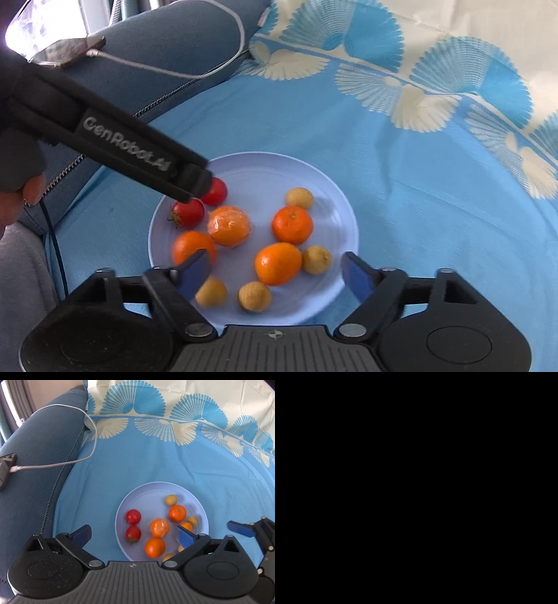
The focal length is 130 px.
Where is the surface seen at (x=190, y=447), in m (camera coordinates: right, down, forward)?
(0.193, -0.163, 0.389)

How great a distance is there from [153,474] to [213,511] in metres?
0.185

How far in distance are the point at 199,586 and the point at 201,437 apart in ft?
1.677

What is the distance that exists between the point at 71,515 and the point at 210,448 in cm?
49.8

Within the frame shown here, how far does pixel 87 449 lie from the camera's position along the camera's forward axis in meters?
0.361

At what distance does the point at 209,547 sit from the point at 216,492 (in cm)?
28.8

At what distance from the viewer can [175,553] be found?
22.4 cm

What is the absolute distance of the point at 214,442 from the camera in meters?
0.409

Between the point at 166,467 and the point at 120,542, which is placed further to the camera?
the point at 166,467

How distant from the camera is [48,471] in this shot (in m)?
0.228

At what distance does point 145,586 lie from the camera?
0.148 feet

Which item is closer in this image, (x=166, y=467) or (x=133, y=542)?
(x=133, y=542)

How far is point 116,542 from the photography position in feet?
0.777

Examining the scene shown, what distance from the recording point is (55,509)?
0.254m

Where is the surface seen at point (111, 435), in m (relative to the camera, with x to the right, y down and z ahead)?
(-0.078, -0.210, 0.408)

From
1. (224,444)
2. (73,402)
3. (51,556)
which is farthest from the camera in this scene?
(224,444)

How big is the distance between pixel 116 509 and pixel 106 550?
3.52 inches

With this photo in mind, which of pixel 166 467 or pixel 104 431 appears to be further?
pixel 104 431

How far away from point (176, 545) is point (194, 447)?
13.07 inches

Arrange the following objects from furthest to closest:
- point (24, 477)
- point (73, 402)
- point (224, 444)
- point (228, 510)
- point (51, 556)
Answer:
point (224, 444) → point (73, 402) → point (228, 510) → point (24, 477) → point (51, 556)

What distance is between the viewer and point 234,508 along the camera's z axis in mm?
280

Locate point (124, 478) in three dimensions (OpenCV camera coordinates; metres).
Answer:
(-0.024, -0.043, 0.315)

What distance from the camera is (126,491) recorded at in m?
0.296
